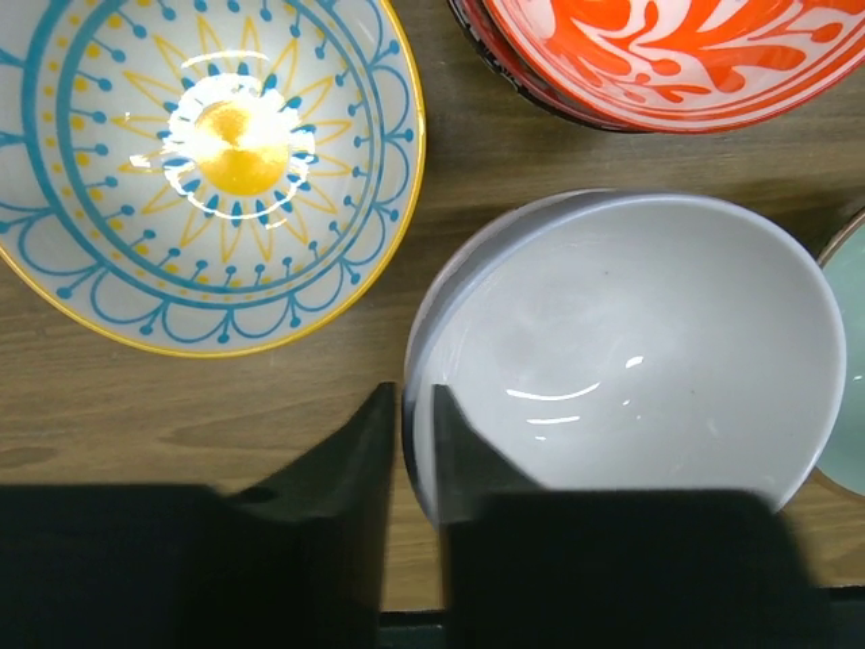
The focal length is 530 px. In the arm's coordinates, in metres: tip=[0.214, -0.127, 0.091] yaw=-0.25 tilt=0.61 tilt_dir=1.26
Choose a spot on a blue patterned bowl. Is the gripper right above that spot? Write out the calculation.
Blue patterned bowl: at (211, 158)
Spot straight below the gripper: (413, 397)
Error right in the picture ≈ -0.068 m
Error up in the picture ≈ 0.067 m
Picture right, in the arm's axes = (cos(yaw), sin(yaw)) = (cos(-0.25), sin(-0.25)) = (0.969, -0.247)
Picture up, in the arm's axes = (-sin(yaw), cos(yaw)) = (0.247, 0.969)
Move = error right × picture right + error up × picture up = -0.068 × (0.969, -0.247) + 0.067 × (0.247, 0.969) = (-0.049, 0.082) m
Goal = tip + move = (0.214, -0.127) + (-0.049, 0.082) = (0.165, -0.045) m
Distance to move = √((-0.049)² + 0.082²) = 0.096 m
Lined up (within 0.02 m)? 0.096 ≥ 0.02, so no
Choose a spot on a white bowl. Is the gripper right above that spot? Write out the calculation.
White bowl: at (641, 341)
Spot straight below the gripper: (413, 397)
Error right in the picture ≈ 0.072 m
Error up in the picture ≈ 0.010 m
Picture right, in the arm's axes = (cos(yaw), sin(yaw)) = (cos(-0.25), sin(-0.25)) = (0.969, -0.247)
Picture up, in the arm's axes = (-sin(yaw), cos(yaw)) = (0.247, 0.969)
Move = error right × picture right + error up × picture up = 0.072 × (0.969, -0.247) + 0.010 × (0.247, 0.969) = (0.072, -0.008) m
Goal = tip + move = (0.214, -0.127) + (0.072, -0.008) = (0.286, -0.135) m
Distance to move = √(0.072² + (-0.008)²) = 0.072 m
Lined up (within 0.02 m)? 0.072 ≥ 0.02, so no
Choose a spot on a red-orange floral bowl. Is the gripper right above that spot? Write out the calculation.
Red-orange floral bowl: at (677, 66)
Spot straight below the gripper: (413, 397)
Error right in the picture ≈ 0.074 m
Error up in the picture ≈ 0.089 m
Picture right, in the arm's axes = (cos(yaw), sin(yaw)) = (cos(-0.25), sin(-0.25)) = (0.969, -0.247)
Picture up, in the arm's axes = (-sin(yaw), cos(yaw)) = (0.247, 0.969)
Move = error right × picture right + error up × picture up = 0.074 × (0.969, -0.247) + 0.089 × (0.247, 0.969) = (0.094, 0.068) m
Goal = tip + move = (0.214, -0.127) + (0.094, 0.068) = (0.308, -0.059) m
Distance to move = √(0.094² + 0.068²) = 0.116 m
Lined up (within 0.02 m)? 0.116 ≥ 0.02, so no
